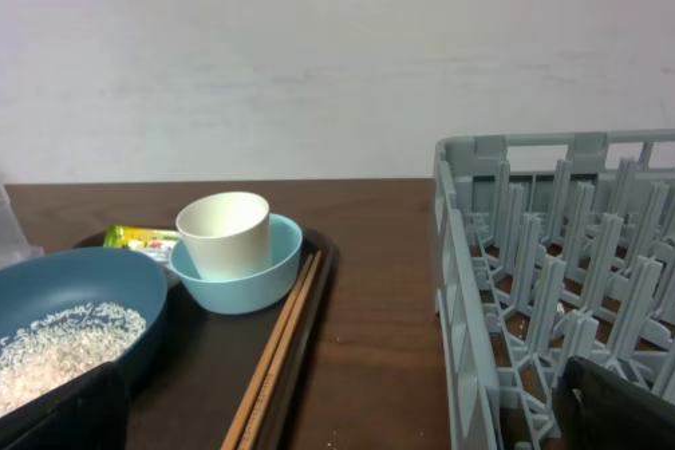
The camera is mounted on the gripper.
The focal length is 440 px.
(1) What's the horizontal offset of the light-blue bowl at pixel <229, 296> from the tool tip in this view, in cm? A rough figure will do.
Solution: 9 cm to the left.
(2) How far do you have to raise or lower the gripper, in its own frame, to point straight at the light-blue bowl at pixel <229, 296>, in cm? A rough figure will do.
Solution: 12 cm down.
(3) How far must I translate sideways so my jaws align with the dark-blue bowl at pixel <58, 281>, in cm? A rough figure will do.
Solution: 26 cm to the left.
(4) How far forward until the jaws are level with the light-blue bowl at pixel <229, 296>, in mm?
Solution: 232 mm.
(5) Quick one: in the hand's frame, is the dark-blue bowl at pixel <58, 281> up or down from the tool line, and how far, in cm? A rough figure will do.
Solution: 13 cm down.
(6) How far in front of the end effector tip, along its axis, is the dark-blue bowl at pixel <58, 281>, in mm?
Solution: 273 mm.
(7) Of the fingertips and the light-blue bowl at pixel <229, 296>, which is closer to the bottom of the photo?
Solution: The fingertips.
